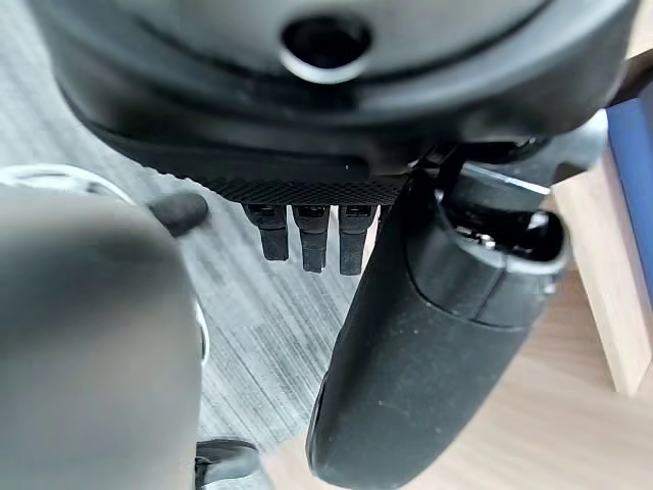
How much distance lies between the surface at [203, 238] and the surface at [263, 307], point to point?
17.7 centimeters
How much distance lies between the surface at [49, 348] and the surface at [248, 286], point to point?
50.5 centimeters
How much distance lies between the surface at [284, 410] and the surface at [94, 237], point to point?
63.6 centimeters
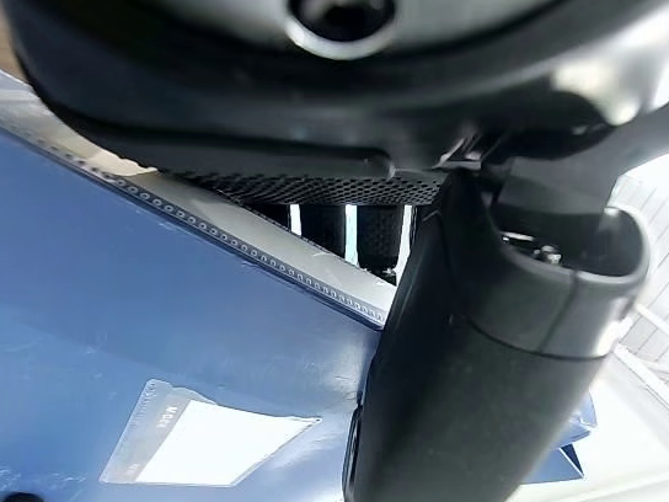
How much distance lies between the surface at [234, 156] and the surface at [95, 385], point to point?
9.7 centimeters
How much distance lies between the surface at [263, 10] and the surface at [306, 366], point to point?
9.4 centimeters
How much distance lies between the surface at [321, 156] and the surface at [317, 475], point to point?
16.3 centimeters
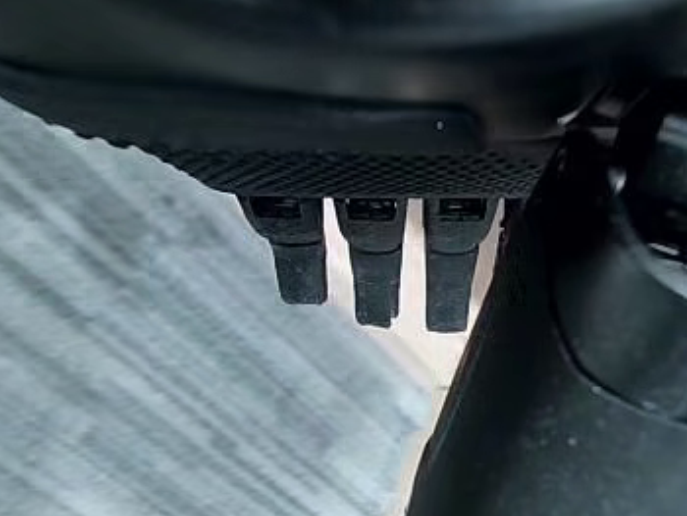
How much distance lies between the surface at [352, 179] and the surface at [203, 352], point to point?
57.3 centimeters
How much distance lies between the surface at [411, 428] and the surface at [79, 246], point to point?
42.8 centimeters
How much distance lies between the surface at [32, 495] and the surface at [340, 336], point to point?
33.2 centimeters
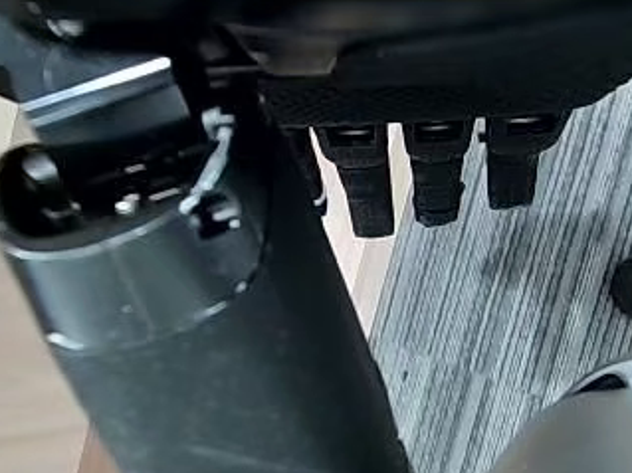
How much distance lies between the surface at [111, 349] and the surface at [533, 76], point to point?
5.2 centimeters
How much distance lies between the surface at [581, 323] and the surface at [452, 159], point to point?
48.2 centimeters
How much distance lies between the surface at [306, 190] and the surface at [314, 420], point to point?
2.6 centimeters
